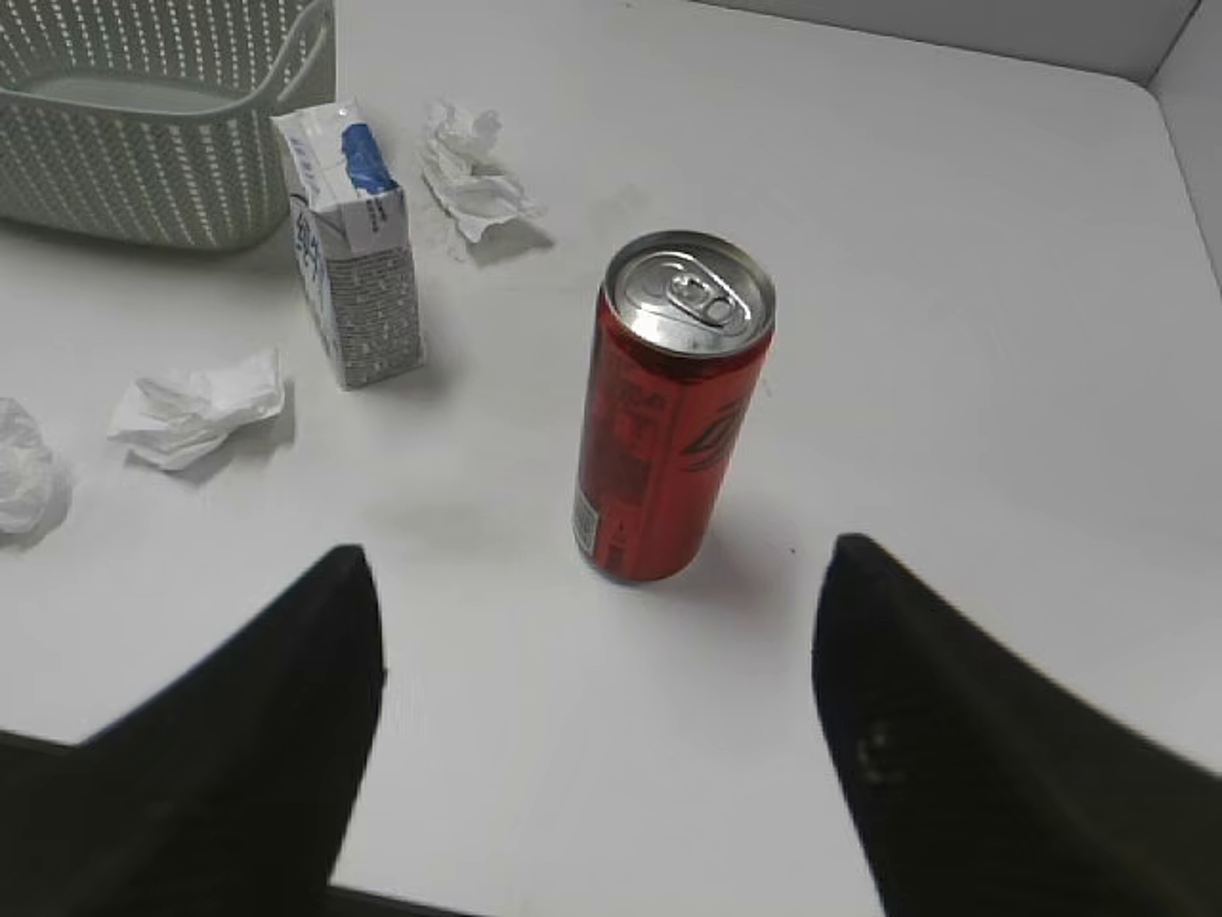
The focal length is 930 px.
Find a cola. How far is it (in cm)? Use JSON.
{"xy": [671, 417], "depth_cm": 28.4}
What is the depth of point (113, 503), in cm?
38.5
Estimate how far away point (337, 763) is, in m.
0.101
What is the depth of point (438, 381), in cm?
43.7
